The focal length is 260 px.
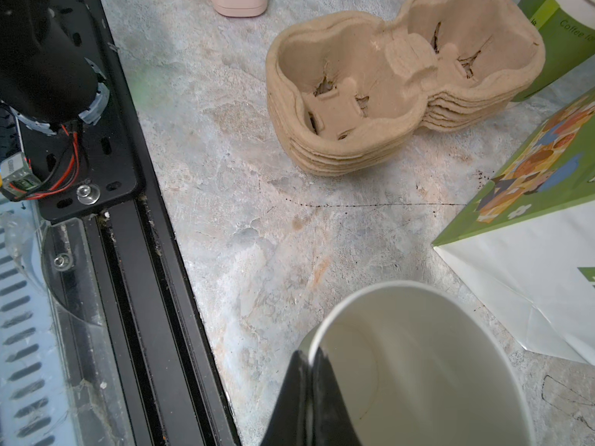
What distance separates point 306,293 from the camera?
0.690 ft

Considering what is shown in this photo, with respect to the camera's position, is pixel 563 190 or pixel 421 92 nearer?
pixel 563 190

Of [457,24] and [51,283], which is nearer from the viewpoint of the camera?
[51,283]

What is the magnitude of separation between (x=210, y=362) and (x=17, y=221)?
172 mm

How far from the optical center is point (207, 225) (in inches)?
8.62

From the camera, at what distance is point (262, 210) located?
226 mm

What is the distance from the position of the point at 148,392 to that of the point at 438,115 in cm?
28.6

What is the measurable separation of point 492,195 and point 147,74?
0.332 meters

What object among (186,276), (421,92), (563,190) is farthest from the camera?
(186,276)

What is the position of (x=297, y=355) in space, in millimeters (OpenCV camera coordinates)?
(0, 44, 92)

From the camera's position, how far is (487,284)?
7.70 inches

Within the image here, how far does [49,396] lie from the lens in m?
0.179

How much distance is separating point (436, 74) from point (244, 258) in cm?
20.0

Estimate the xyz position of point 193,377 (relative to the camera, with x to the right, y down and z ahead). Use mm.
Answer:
(-74, 104, 191)

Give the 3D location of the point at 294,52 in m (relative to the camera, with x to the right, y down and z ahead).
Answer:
(-0.002, -0.118, 0.190)

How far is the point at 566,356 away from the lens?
0.176 m

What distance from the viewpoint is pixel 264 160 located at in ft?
0.780

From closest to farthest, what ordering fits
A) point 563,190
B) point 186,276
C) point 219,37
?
point 563,190 → point 186,276 → point 219,37

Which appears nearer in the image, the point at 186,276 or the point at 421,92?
the point at 421,92

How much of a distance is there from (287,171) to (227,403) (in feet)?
0.578

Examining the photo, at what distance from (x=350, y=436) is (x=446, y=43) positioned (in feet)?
0.979

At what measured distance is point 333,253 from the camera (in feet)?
0.722

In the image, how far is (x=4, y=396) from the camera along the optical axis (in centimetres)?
17.8
